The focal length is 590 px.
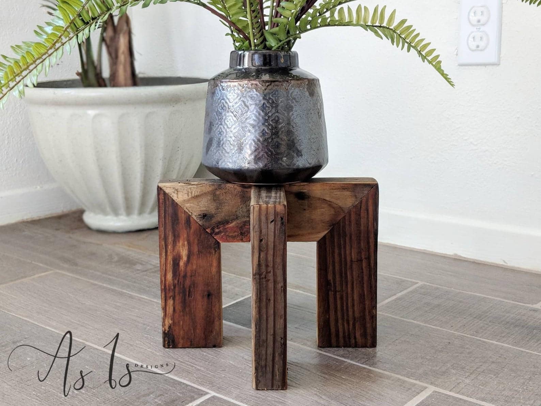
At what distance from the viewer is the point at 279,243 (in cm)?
73

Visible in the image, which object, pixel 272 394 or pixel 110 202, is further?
pixel 110 202

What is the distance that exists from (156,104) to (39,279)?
489 mm

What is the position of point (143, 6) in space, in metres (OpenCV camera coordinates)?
(-0.17, -0.26, 0.77)

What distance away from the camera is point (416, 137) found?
4.46 feet

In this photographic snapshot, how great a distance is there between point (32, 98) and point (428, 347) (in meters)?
1.06

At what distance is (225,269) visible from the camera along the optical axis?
1.26m

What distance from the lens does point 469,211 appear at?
1.32 m

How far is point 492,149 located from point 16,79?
0.96 metres

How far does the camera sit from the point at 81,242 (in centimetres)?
147

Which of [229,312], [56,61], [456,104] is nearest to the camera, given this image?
[56,61]

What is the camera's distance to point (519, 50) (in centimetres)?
119

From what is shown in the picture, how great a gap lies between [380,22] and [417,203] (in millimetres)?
671

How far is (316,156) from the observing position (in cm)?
82

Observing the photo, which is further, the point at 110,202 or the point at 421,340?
the point at 110,202

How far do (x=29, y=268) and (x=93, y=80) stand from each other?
1.75ft

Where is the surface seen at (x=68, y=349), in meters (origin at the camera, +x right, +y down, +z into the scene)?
(-0.31, 0.22, 0.89)

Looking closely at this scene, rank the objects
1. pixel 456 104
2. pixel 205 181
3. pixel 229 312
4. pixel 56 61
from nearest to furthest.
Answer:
pixel 56 61 → pixel 205 181 → pixel 229 312 → pixel 456 104

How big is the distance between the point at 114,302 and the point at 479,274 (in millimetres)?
734

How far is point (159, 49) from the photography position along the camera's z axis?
180 centimetres

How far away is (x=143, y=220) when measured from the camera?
5.07 ft

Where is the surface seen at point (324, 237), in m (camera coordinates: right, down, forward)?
(0.08, 0.05, 0.86)

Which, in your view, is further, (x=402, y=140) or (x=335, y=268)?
(x=402, y=140)
